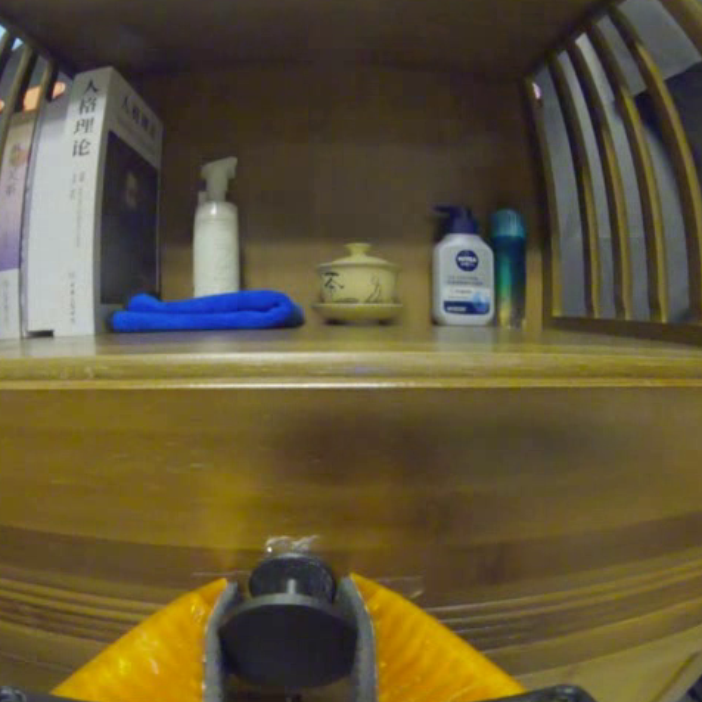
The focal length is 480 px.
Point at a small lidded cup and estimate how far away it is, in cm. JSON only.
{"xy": [357, 283], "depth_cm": 39.8}
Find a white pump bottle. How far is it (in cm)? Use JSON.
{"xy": [216, 230], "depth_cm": 42.1}
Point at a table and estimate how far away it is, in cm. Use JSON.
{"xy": [307, 359], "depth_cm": 13.2}
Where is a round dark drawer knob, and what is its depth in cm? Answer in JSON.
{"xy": [286, 633], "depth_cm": 9.8}
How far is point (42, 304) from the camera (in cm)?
32.5
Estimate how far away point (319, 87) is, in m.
0.429
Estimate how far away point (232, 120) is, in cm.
44.0
